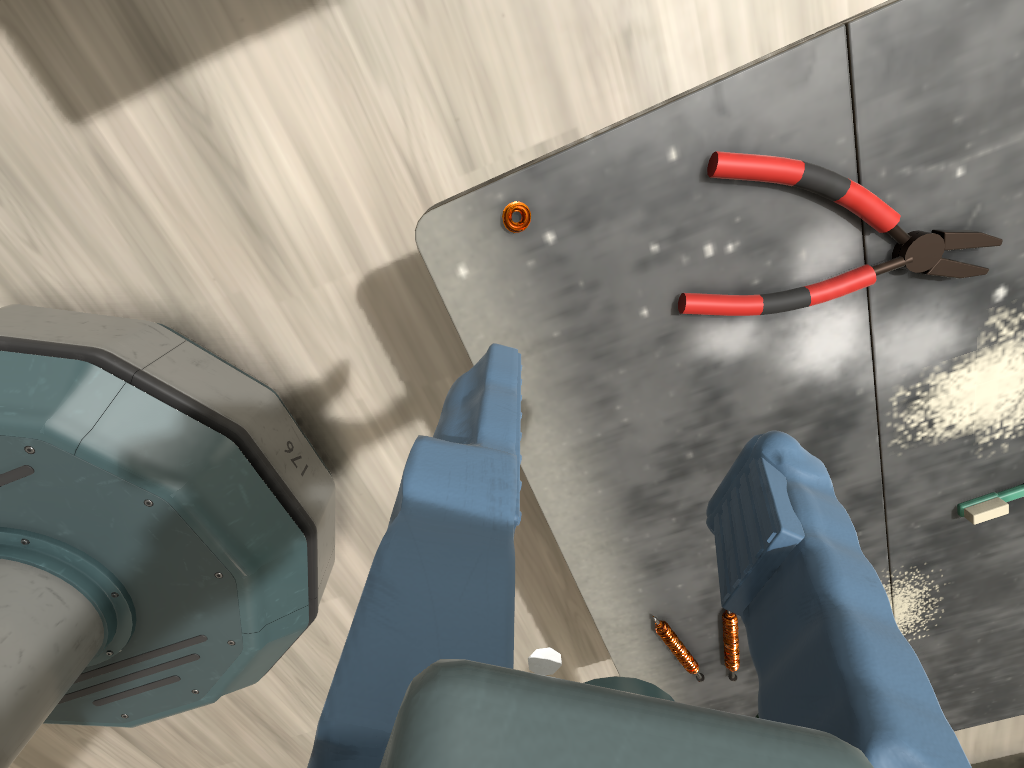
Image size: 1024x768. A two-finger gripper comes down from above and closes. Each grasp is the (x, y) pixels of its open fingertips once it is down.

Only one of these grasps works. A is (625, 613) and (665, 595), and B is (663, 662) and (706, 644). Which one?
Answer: B

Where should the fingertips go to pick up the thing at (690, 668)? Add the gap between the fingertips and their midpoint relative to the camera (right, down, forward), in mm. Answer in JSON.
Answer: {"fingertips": [[657, 648], [691, 633]], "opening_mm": 33, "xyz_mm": [141, 223, 431]}

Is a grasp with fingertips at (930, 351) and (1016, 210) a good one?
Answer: No

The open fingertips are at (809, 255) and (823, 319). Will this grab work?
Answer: Yes

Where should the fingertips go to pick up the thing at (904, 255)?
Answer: [[801, 316], [863, 171]]

